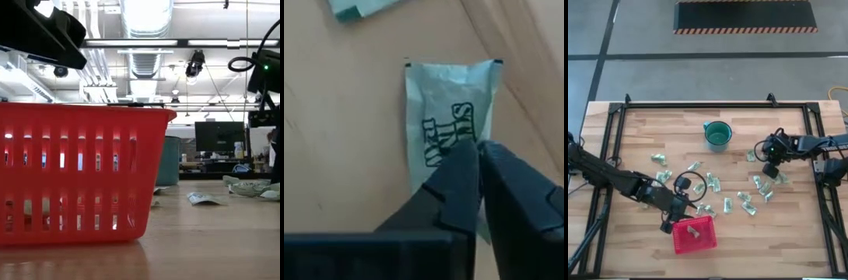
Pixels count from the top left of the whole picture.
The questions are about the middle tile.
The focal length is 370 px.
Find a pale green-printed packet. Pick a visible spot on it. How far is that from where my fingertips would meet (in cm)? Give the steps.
Where the fingertips would meet: pixel (487, 160), depth ~ 10.9 cm
Pale green-printed packet: pixel (450, 116), depth ~ 11.1 cm
Forward = object depth - fingertip depth = 11.1 - 10.9 = 0.2 cm
Right of the fingertips ~ -1.1 cm
Down from the fingertips ~ -1.3 cm
Total distance = sqrt(forward**2 + right**2 + down**2) = sqrt(0.2**2 + (-1.1)**2 + (-1.3)**2) = 1.7 cm
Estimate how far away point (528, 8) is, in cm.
11.8
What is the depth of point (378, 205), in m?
0.109
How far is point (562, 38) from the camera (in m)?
0.119
